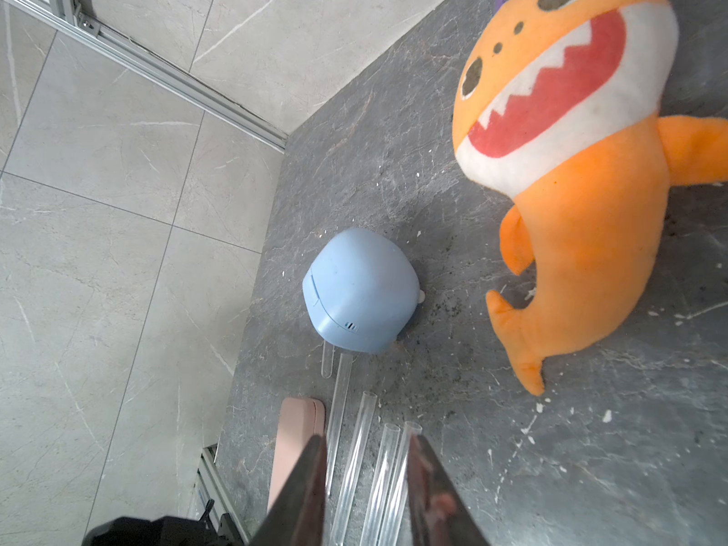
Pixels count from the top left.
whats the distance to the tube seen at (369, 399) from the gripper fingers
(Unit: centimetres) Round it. Approximately 24 cm.
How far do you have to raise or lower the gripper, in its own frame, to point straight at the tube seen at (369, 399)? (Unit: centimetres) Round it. Down by 17 cm.
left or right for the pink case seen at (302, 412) Left.
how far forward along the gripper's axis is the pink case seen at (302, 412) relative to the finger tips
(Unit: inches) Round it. Approximately 8 in.
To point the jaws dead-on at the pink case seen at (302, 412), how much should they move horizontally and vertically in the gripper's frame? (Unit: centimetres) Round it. Left by 8 cm, down by 22 cm.
